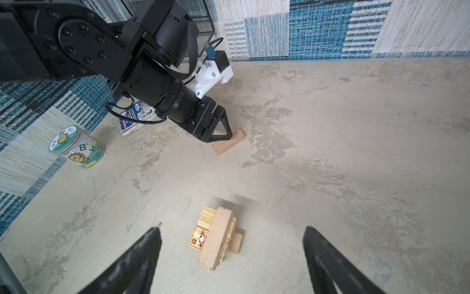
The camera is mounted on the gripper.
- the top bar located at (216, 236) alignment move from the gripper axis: left by 21 mm and down by 128 mm
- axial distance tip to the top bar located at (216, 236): 94 mm
